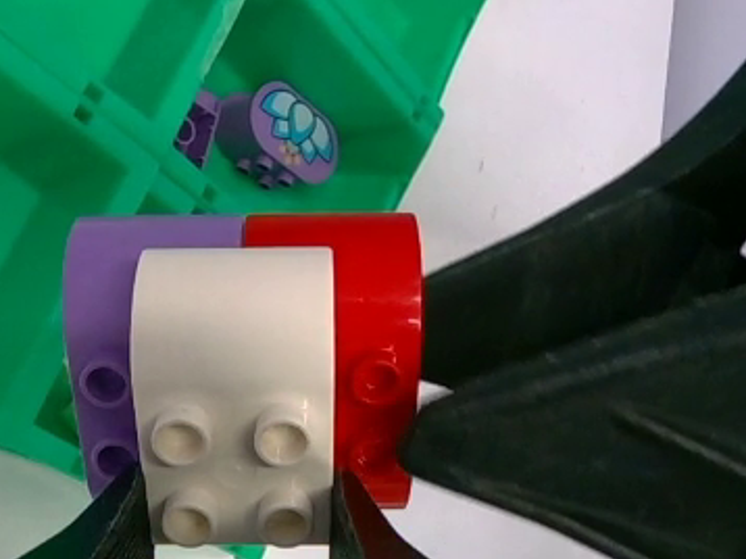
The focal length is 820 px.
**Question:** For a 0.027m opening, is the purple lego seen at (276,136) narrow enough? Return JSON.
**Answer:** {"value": false}

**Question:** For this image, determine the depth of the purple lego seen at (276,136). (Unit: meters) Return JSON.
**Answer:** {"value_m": 0.411}

